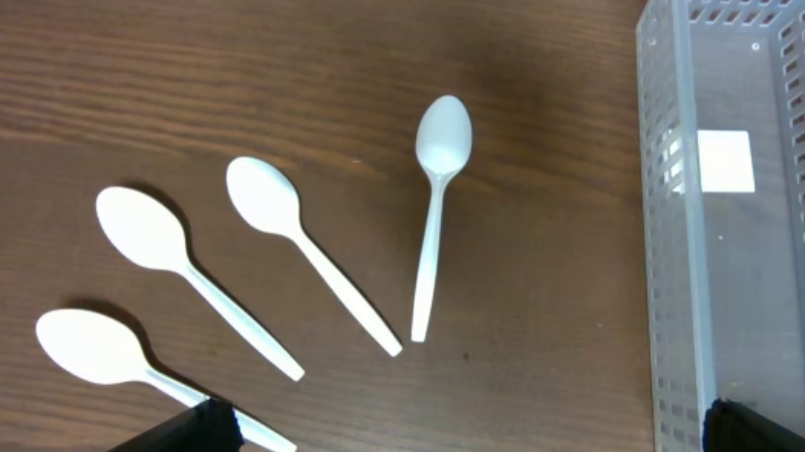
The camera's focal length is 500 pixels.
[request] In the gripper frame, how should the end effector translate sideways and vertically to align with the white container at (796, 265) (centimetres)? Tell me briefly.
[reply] Move the gripper 22.5 cm right and 8.3 cm down.
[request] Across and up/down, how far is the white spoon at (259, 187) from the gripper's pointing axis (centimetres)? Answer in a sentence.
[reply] It's 13.5 cm left and 3.3 cm down in the gripper's frame.
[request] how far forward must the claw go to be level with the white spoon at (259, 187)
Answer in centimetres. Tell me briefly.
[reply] Approx. 23.9 cm.
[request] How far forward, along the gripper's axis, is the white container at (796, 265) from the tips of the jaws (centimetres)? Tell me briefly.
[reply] Close to 22.6 cm.
